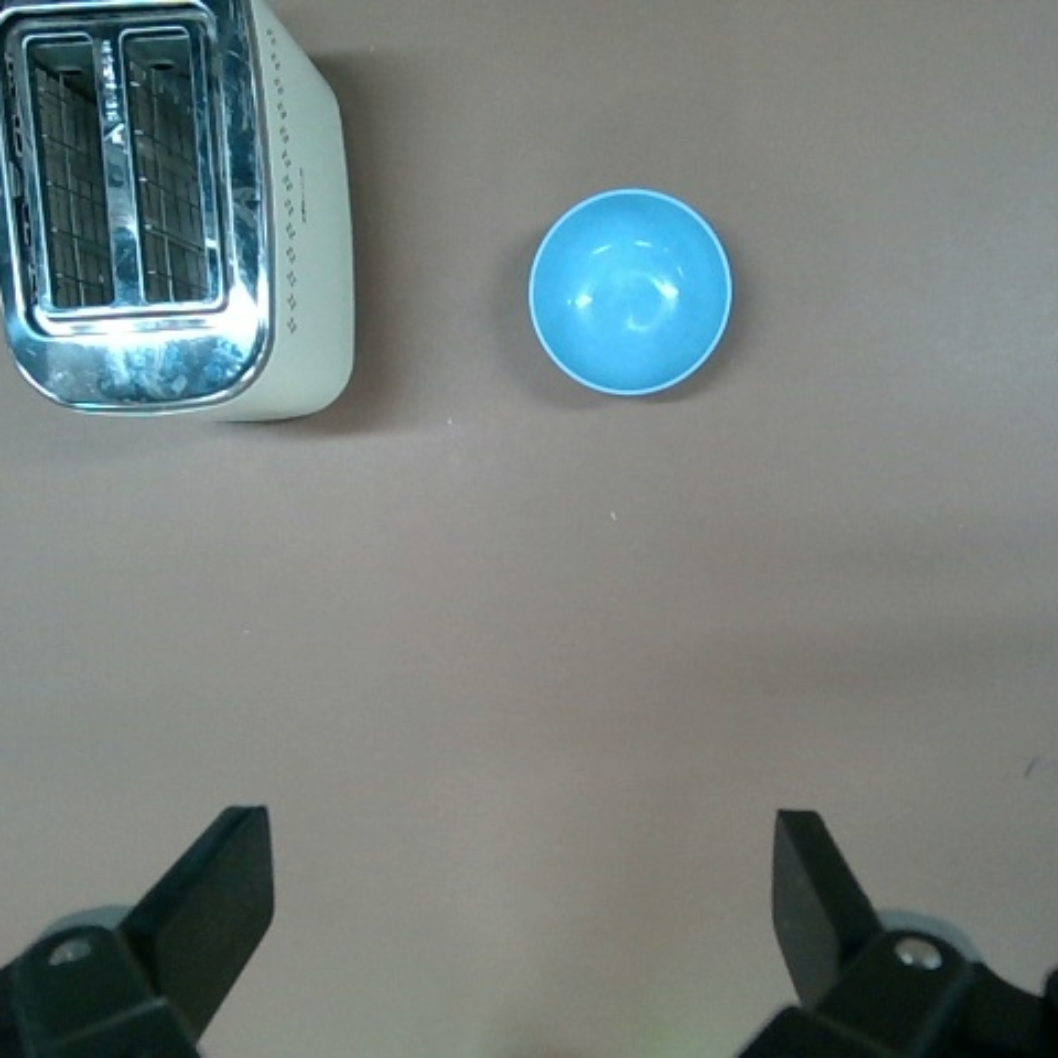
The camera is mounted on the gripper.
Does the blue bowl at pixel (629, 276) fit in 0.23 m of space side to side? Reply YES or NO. YES
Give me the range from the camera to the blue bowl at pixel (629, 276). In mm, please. 601 mm
